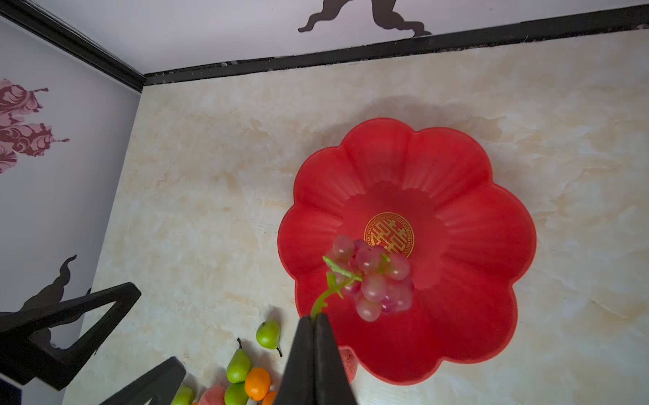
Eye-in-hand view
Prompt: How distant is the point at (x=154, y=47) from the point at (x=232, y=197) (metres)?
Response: 0.352 m

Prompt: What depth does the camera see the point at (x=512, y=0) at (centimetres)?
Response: 29.0 cm

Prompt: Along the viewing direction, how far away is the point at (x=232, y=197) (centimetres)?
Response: 40.1 cm

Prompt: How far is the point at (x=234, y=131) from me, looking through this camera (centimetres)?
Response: 42.1 cm

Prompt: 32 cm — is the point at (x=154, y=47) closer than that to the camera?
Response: no

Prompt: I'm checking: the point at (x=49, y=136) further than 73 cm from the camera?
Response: no

